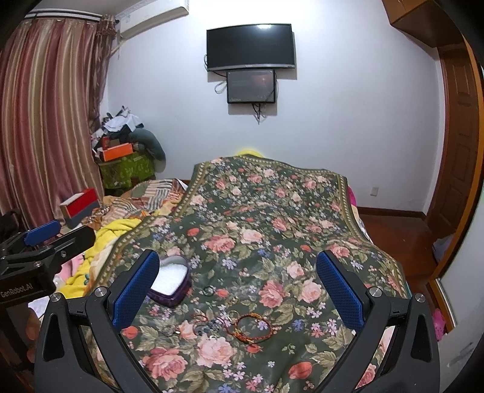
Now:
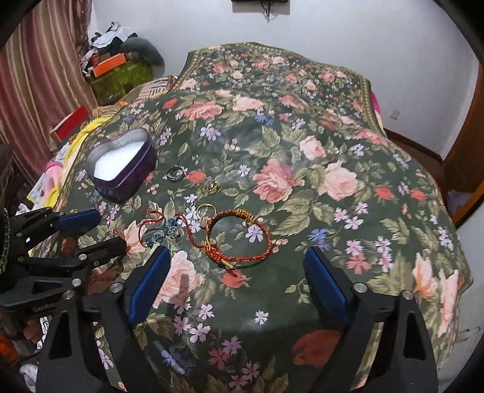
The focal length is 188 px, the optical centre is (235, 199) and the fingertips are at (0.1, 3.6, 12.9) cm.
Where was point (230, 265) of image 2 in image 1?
[251, 342]
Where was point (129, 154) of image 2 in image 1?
[174, 275]
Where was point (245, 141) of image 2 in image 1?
[252, 269]
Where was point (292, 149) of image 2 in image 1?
[282, 272]
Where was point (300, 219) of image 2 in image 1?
[287, 315]
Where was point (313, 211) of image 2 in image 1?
[295, 310]
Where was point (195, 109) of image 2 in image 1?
[215, 242]
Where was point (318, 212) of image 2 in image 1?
[297, 310]
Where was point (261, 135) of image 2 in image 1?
[262, 264]
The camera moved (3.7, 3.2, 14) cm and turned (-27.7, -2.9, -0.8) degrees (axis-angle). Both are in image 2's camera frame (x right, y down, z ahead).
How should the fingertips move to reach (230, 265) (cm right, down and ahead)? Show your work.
In image 1: (251, 342)
Lens distortion: too large to triangulate
Depth: about 13.1 cm
Right of the camera: about -0.4 cm
Down from the camera: about 4.8 cm
From the fingertips = (right, down, depth) - fingertips = (-0.4, 4.8, 13.1) - (0.1, 3.6, 12.9) = (-0.5, 1.2, 0.2) cm
Is that point where the fingertips would close? maybe
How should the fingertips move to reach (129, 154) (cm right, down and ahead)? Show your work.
In image 1: (174, 275)
Lens distortion: too large to triangulate
Depth: about 20.4 cm
Right of the camera: about -13.3 cm
Down from the camera: about -5.8 cm
From the fingertips = (right, down, depth) - fingertips = (-13.3, -5.8, 20.4) - (0.1, 3.6, 12.9) = (-13.4, -9.4, 7.5) cm
Is that point where the fingertips would close? no
